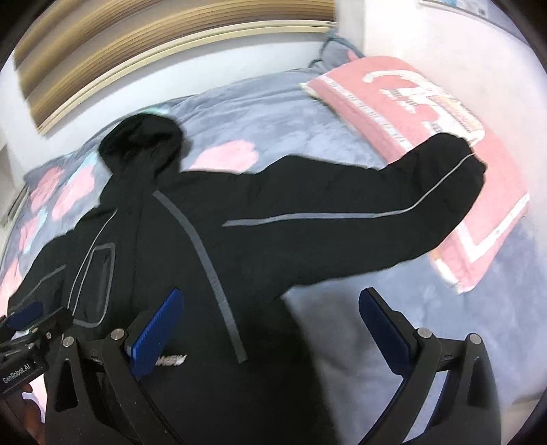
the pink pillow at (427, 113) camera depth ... 30 cm
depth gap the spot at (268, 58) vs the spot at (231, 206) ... 29 cm
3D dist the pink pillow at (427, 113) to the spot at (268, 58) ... 62 cm
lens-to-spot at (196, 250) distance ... 29 cm
